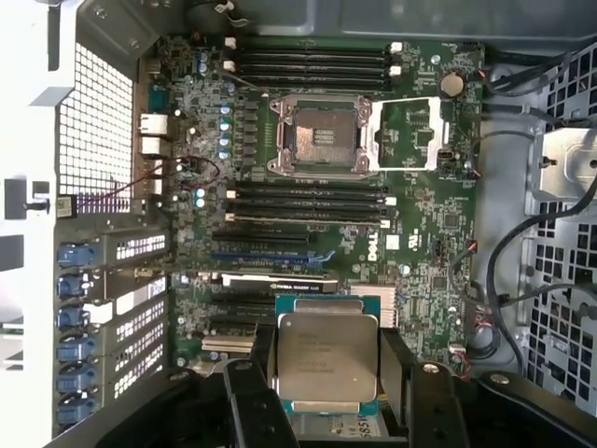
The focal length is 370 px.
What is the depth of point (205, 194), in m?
0.35
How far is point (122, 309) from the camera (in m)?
0.27
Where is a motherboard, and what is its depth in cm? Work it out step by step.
Pixel: (326, 179)
Endpoints: (166, 202), (474, 209)
Apparent span = √((474 - 166)² + (209 - 202)²) = 308 px
Physical span ≈ 28.9 cm
Distance = focal length × physical span / apparent span = 370 × 28.9 / 308 = 34.7 cm
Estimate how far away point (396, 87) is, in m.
0.34
